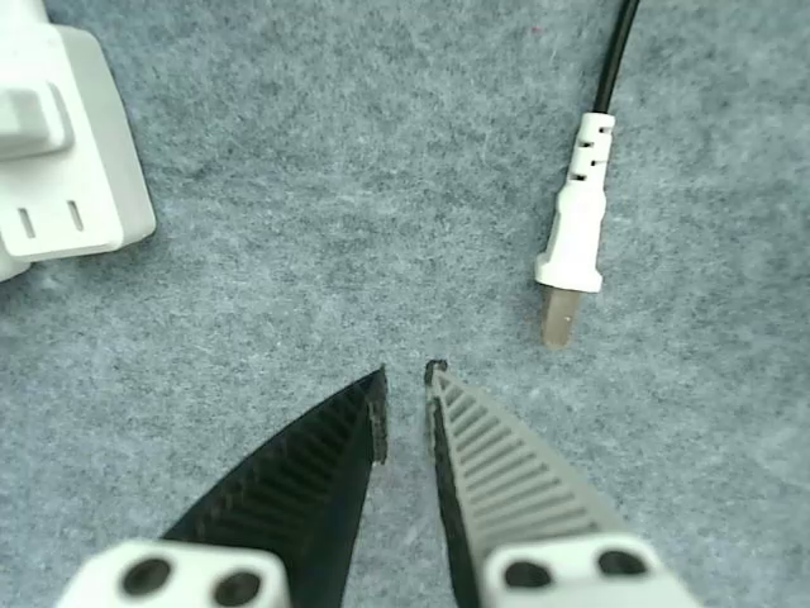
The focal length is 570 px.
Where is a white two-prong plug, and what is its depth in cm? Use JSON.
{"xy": [576, 228], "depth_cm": 12.6}
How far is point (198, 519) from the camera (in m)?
0.09
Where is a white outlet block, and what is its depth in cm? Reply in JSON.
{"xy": [63, 152], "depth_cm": 12.3}
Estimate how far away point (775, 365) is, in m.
0.15
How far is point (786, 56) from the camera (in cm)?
12.5
